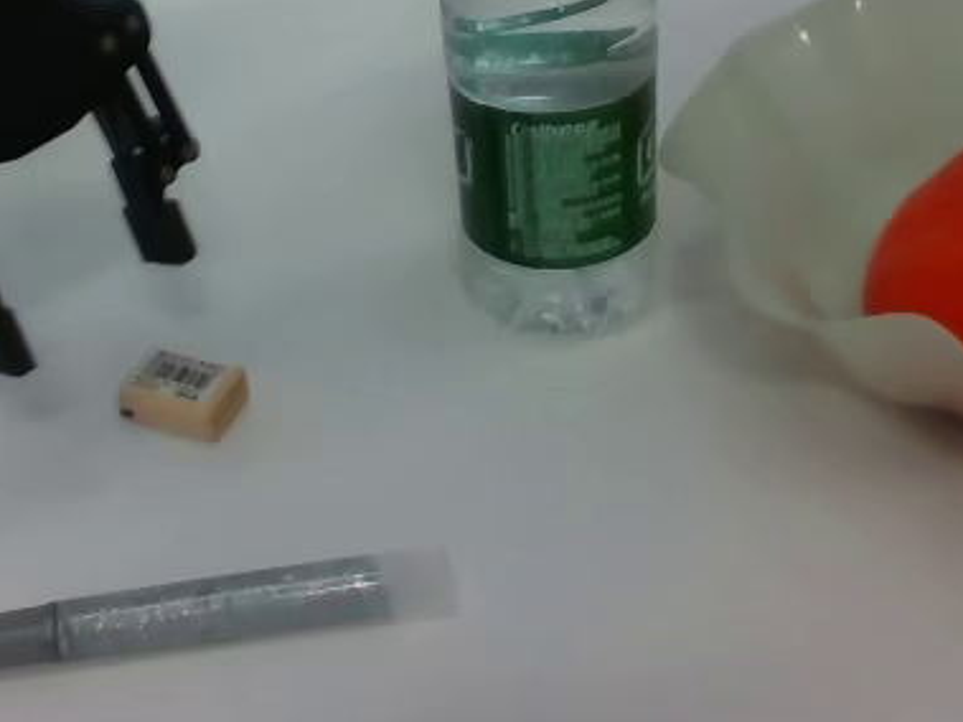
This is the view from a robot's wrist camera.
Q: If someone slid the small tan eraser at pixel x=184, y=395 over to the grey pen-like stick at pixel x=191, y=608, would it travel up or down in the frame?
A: down
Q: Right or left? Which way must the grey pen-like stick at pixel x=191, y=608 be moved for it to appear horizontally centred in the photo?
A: right
